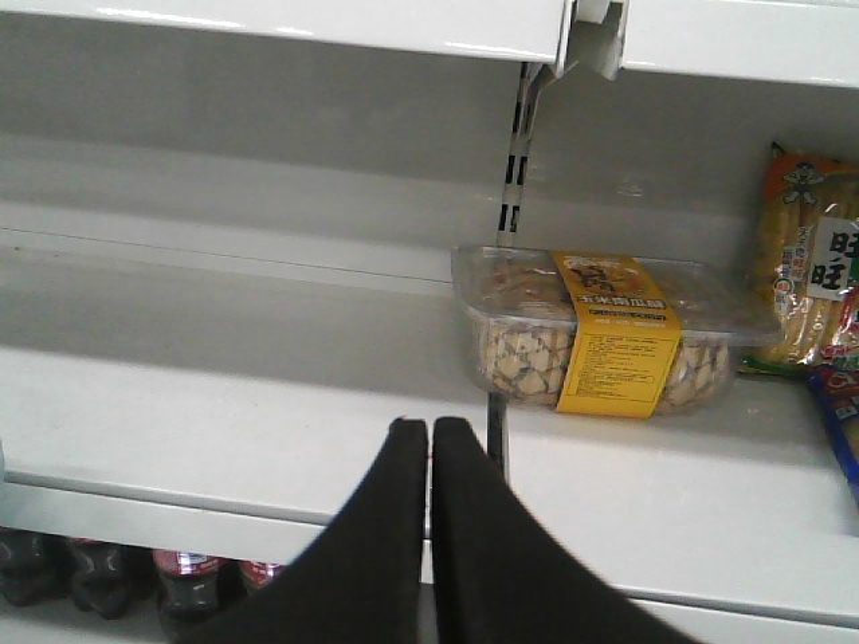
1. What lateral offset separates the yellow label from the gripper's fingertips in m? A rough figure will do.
Right by 0.14 m.
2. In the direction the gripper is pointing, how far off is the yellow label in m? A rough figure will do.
0.33 m.
